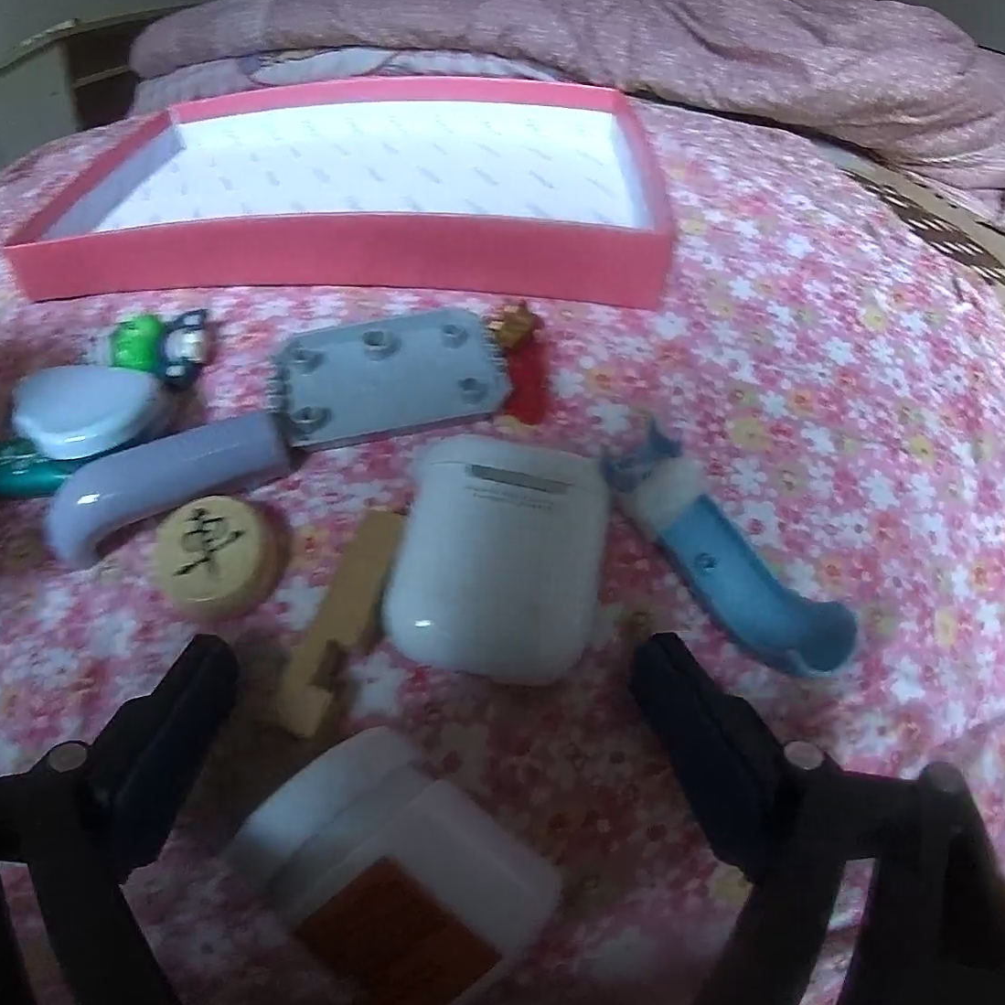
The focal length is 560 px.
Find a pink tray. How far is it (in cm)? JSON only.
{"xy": [336, 263], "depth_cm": 18.3}
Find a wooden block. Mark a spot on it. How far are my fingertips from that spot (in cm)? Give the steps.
Where the fingertips would meet: pixel (442, 642), depth ~ 12.9 cm
Wooden block: pixel (341, 623), depth ~ 11.7 cm
Ahead = object depth - fingertip depth = 11.7 - 12.9 = -1.2 cm
Right of the fingertips ~ -2.2 cm
Down from the fingertips ~ -0.7 cm
Straight-line distance = sqrt(ahead**2 + right**2 + down**2) = sqrt((-1.2)**2 + (-2.2)**2 + (-0.7)**2) = 2.6 cm
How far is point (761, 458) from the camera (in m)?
0.14
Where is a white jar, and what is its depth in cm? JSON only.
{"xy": [400, 870], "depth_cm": 6.5}
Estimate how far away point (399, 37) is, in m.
0.59
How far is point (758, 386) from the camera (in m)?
0.16
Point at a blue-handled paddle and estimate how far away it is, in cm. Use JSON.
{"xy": [749, 590], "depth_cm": 11.3}
